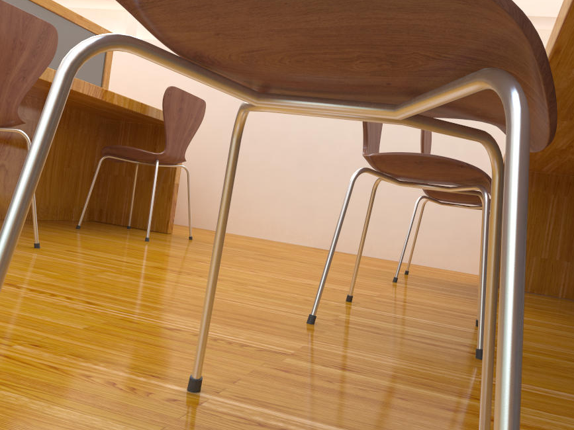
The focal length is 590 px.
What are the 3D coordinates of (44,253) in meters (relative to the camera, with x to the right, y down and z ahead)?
(-0.73, 0.11, 1.77)

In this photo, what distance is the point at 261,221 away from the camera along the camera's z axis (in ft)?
12.2

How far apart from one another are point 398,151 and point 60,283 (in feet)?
8.16

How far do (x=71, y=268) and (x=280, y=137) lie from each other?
2290 mm

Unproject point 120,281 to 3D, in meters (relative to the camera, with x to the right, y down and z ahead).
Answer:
(-0.42, 0.17, 1.48)

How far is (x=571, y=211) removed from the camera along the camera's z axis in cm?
265

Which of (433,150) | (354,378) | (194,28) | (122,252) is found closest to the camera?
(194,28)

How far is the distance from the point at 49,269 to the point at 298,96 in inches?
47.6

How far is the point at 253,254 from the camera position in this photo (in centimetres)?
265

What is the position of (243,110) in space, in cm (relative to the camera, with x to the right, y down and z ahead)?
(-5, -11, 65)

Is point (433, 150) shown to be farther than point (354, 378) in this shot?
Yes

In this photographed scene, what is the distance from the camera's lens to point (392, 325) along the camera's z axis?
55.6 inches

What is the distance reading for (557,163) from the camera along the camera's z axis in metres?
2.29

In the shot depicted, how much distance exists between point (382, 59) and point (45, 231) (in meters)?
2.25

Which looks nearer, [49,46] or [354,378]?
[354,378]

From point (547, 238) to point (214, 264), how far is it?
2339 millimetres

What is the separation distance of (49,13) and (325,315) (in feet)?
7.01

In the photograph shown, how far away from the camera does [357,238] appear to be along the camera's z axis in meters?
3.53

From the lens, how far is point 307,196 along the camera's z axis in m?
3.63

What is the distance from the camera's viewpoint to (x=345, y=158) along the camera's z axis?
3564 mm

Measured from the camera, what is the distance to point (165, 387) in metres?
0.76

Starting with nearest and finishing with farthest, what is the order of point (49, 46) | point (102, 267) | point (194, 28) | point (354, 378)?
point (194, 28) → point (354, 378) → point (102, 267) → point (49, 46)
